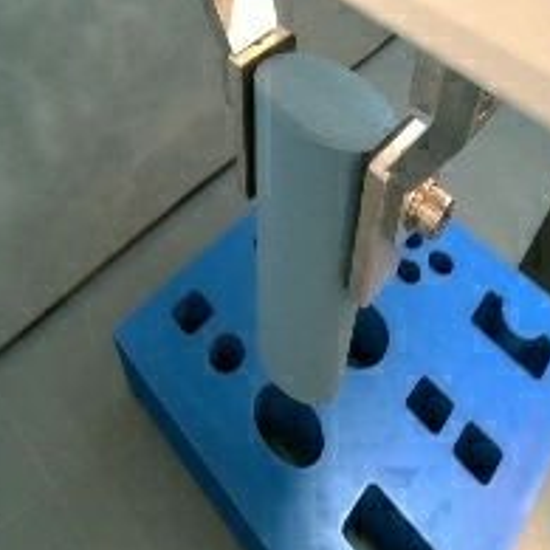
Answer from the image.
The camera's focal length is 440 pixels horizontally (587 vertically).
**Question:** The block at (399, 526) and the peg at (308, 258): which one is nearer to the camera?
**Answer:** the peg

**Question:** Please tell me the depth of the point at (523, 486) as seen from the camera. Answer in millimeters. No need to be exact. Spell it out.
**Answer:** two hundred thirty-four millimetres

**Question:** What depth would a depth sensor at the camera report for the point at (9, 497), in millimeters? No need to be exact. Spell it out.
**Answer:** two hundred sixty-eight millimetres

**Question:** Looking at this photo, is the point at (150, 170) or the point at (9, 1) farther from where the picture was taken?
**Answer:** the point at (150, 170)

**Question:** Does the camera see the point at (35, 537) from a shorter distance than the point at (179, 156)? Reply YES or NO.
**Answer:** YES

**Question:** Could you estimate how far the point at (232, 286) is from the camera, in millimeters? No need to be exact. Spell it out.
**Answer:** two hundred ninety-five millimetres

